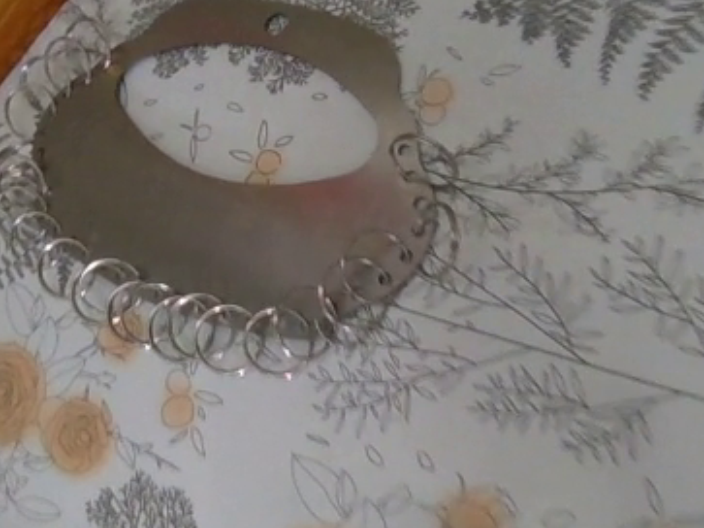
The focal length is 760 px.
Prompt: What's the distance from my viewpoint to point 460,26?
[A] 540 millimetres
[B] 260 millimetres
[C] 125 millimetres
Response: [B]

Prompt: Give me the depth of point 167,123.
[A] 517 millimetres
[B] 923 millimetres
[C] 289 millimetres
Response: [C]

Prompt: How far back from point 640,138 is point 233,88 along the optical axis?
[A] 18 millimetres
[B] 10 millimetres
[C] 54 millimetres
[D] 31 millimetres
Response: [C]

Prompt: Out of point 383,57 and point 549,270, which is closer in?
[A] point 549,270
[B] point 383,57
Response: [A]

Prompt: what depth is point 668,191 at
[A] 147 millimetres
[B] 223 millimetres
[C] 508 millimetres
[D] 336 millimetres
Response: [B]

